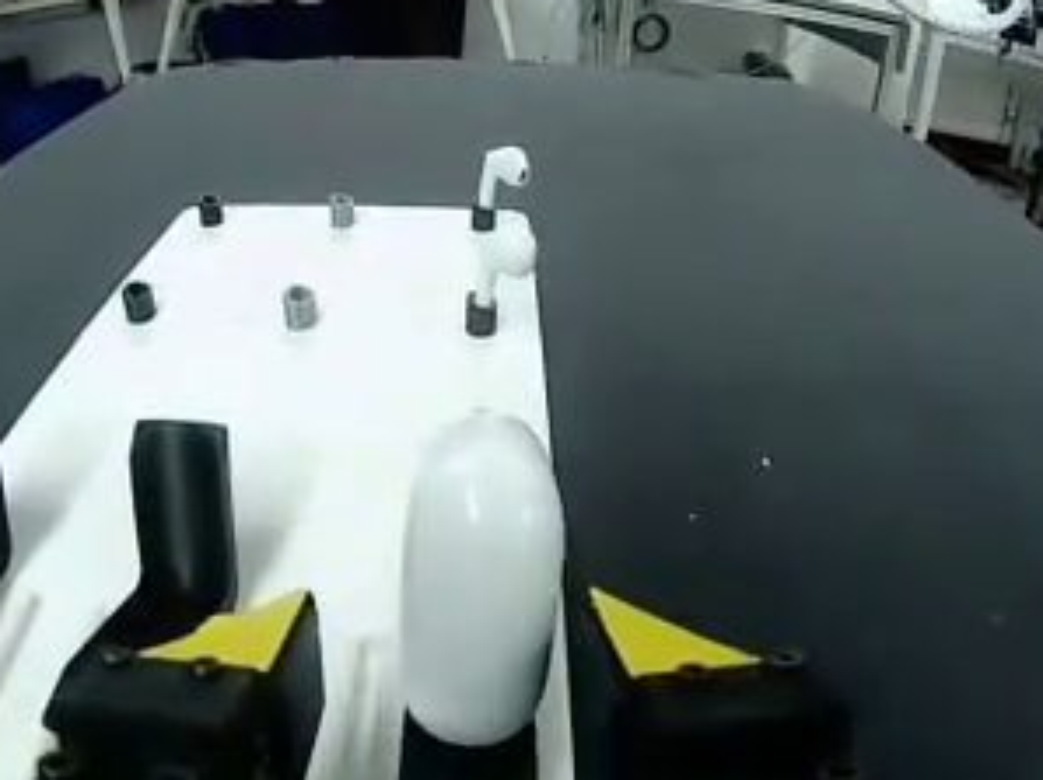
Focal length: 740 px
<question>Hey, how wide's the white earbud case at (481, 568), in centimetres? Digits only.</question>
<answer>2</answer>
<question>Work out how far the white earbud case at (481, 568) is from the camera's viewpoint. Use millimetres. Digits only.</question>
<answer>93</answer>
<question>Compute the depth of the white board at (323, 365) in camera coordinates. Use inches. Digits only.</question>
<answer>9</answer>
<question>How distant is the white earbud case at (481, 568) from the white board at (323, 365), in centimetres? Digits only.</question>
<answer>14</answer>
